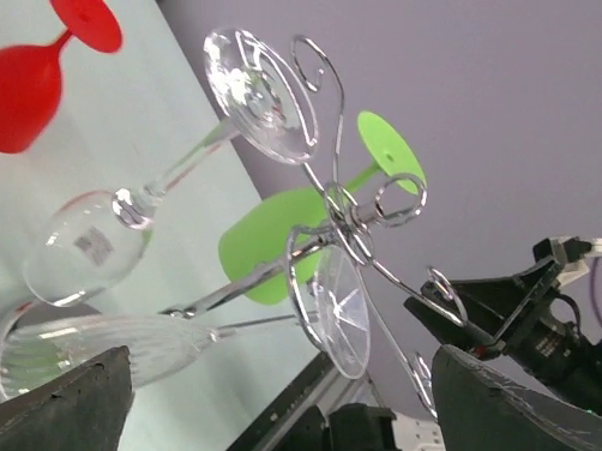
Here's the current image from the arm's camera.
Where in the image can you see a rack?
[337, 216]
